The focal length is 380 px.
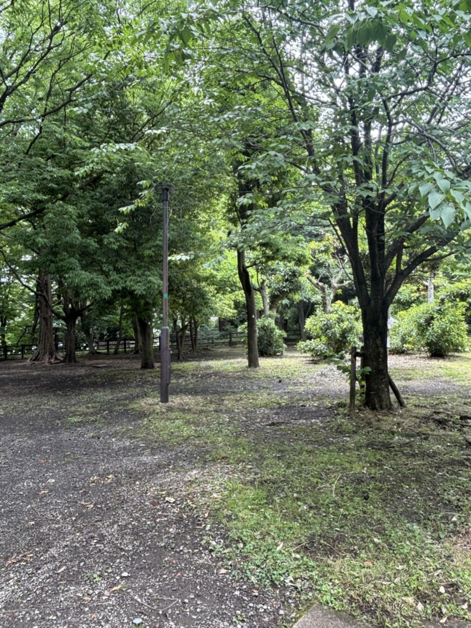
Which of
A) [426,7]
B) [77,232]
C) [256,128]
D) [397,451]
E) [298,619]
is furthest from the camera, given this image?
[77,232]

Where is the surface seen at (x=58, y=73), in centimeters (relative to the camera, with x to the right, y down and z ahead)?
(-410, -555, 877)

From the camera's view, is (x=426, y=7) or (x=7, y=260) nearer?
(x=426, y=7)

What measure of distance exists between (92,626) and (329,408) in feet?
15.1

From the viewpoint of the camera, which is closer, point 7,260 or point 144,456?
point 144,456

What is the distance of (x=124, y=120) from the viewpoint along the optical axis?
8.88 metres

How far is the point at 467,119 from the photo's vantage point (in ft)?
12.9

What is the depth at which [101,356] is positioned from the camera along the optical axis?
59.8 ft

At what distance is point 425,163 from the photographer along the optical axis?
6.75ft

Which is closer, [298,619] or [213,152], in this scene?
[298,619]

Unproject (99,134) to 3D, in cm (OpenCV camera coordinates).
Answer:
(-312, -411, 869)

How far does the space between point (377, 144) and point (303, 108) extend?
43.7 inches

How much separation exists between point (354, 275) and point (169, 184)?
3547 millimetres

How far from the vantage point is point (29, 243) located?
813 cm

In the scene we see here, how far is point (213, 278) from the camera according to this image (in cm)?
1259

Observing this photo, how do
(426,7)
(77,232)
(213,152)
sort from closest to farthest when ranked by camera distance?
1. (426,7)
2. (213,152)
3. (77,232)

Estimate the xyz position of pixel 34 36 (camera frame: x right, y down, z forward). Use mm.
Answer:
(-4312, -5937, 8125)

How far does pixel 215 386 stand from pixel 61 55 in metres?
7.82

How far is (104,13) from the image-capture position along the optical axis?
24.1ft

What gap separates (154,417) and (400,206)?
4.39 meters

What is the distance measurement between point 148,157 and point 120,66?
6.96 ft

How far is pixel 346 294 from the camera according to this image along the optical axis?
2422 centimetres

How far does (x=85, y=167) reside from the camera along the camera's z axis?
6.28 metres
